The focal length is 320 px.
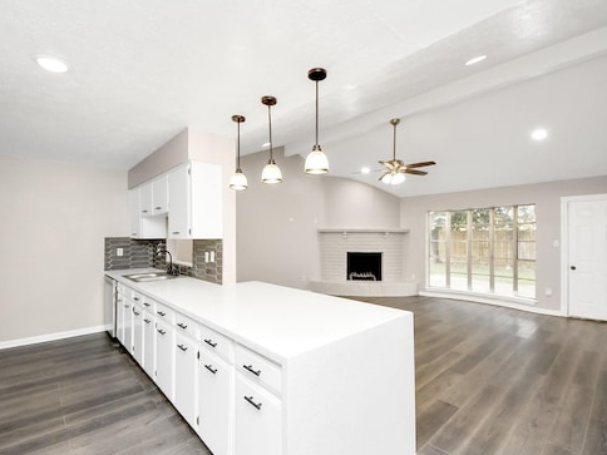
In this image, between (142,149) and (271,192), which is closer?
(142,149)

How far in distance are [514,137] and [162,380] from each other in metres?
5.15

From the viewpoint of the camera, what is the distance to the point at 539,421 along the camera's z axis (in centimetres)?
227

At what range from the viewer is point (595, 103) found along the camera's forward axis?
3678 millimetres

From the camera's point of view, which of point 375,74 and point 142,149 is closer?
point 375,74

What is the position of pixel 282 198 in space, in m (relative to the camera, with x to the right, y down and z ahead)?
(-0.45, -0.58, 6.71)

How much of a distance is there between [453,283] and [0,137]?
7571 millimetres

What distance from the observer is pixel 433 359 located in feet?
11.3

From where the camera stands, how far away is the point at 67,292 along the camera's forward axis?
408 centimetres

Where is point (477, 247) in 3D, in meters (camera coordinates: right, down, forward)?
(3.53, 0.43, 6.62)

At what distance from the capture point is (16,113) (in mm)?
2574

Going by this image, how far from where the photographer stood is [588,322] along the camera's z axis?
4902 millimetres

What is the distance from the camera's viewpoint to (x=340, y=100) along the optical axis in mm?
2530

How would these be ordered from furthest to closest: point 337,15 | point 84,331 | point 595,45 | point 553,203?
point 553,203
point 84,331
point 595,45
point 337,15

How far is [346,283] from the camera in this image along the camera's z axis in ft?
23.2

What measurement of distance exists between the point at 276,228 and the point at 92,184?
333cm

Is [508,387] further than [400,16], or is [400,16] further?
[508,387]

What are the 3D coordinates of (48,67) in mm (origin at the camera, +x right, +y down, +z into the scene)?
(-1515, -945, 1906)

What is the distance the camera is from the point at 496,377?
2968mm

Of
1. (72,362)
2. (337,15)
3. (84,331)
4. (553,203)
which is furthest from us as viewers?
(553,203)

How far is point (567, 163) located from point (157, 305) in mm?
5915

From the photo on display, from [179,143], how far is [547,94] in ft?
13.0

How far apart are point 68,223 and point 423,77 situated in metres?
4.41
